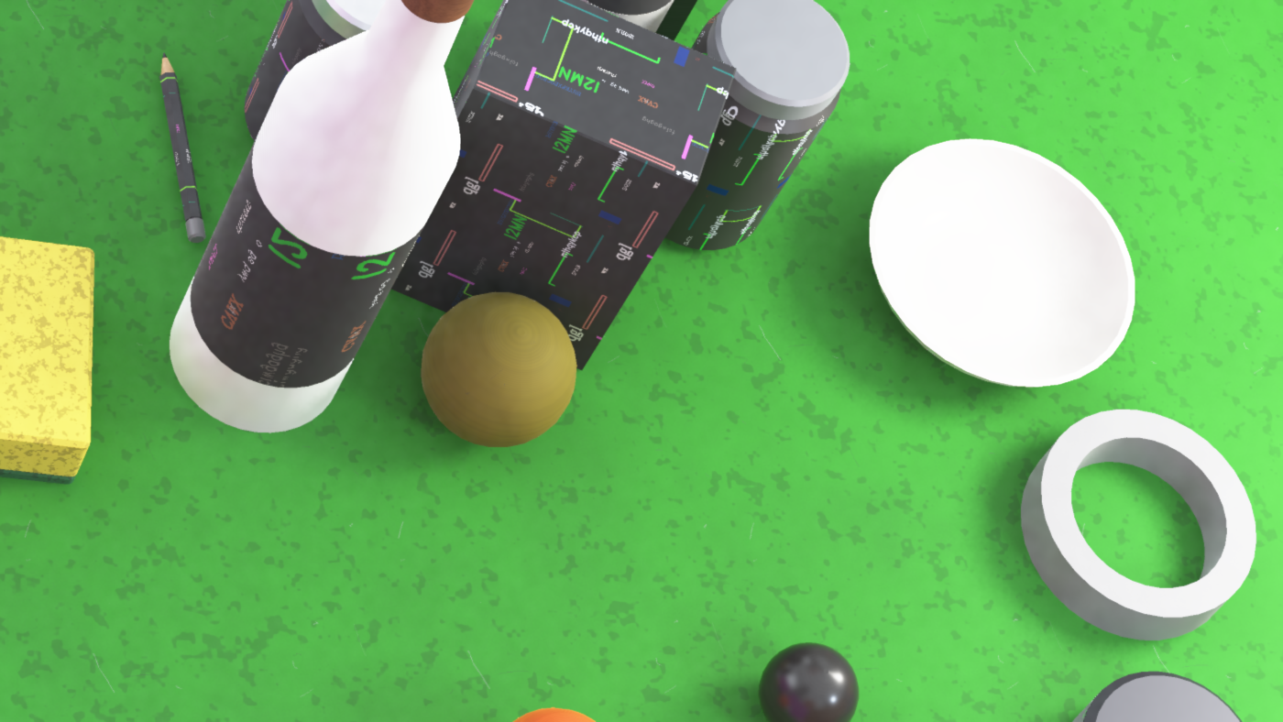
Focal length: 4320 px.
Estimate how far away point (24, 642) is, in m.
1.755
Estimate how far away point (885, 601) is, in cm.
189.6
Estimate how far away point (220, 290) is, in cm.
177.5
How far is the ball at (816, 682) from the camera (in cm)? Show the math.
Actual size ~ 4.1 cm
Edge pixels: (760, 682), (857, 682)
Size in pixels = 857 - 760 = 97 px
Distance from the camera = focal length * actual size / size in pixels = 4320 * 4.1 / 97 = 182.6 cm
